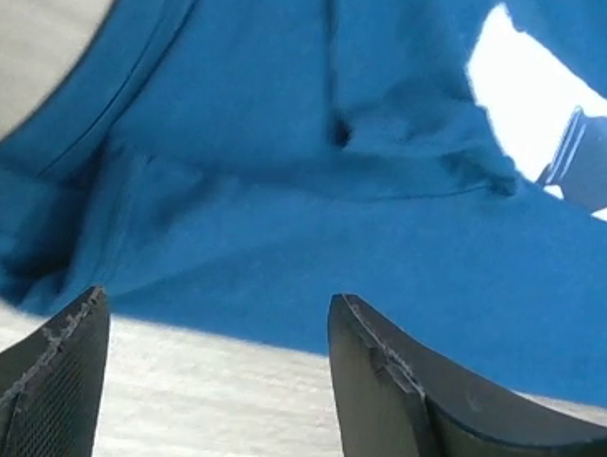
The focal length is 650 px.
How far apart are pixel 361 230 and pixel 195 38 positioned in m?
0.118

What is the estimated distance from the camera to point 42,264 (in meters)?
0.224

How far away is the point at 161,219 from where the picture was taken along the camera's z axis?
23.2 cm

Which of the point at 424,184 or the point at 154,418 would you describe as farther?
the point at 424,184

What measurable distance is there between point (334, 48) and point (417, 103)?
1.70 inches

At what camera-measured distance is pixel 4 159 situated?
211 millimetres

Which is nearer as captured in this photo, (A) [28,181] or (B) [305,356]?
(A) [28,181]

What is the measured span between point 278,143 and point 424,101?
6.7cm

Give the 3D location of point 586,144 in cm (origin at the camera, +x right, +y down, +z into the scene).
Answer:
(16.1, -4.8, 38.8)

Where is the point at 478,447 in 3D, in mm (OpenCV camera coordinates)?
(17, 21, 65)

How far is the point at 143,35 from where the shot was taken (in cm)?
22.9

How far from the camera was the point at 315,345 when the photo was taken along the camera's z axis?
0.307m

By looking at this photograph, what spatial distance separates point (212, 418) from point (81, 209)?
0.113 meters

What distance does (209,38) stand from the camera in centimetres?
24.3

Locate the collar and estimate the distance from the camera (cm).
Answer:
(105, 88), 22.5 cm

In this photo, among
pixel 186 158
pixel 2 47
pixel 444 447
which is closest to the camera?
pixel 444 447

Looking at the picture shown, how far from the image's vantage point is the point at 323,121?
0.277 meters

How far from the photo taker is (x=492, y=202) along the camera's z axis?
0.351 m
